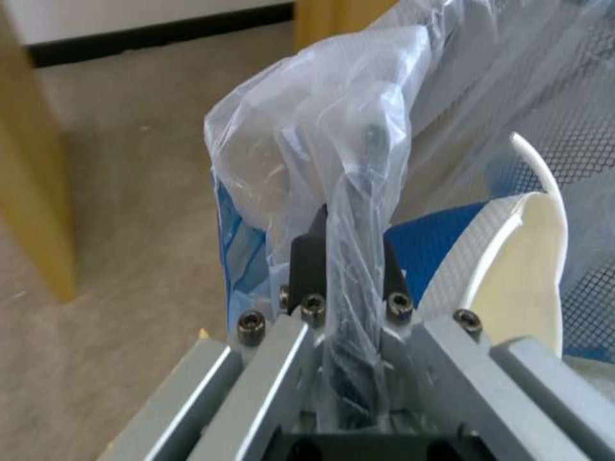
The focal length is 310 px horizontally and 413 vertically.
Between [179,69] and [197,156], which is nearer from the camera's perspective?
[197,156]

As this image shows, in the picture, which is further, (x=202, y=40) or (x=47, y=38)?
(x=202, y=40)

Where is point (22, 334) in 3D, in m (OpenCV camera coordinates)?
(-0.472, 0.127, 0.512)

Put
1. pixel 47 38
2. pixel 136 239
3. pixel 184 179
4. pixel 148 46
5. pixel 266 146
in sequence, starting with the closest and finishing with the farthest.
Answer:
pixel 266 146
pixel 136 239
pixel 184 179
pixel 47 38
pixel 148 46

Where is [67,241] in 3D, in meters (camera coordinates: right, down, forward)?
(-0.449, 0.013, 0.580)

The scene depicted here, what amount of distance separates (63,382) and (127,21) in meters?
0.792

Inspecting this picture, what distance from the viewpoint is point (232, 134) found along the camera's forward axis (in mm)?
140

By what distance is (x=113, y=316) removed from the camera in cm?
54.0

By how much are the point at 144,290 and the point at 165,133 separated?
358 mm

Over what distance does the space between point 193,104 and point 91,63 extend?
1.180 feet

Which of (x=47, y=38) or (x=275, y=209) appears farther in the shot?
(x=47, y=38)

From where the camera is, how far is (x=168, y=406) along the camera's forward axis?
0.070 meters

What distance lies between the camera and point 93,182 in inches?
27.21

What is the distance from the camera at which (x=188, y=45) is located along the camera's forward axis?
102.9cm

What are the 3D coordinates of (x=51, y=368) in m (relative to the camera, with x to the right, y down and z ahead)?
(-0.403, 0.161, 0.488)

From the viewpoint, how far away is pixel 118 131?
0.783m

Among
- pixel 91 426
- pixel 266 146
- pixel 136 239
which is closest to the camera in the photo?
pixel 266 146

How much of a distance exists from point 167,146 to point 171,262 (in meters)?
0.277

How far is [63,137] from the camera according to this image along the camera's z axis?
2.478 feet

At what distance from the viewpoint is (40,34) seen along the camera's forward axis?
2.701ft

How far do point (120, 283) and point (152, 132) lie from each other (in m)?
0.348

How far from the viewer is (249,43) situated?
107.4 cm

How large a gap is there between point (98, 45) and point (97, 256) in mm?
576
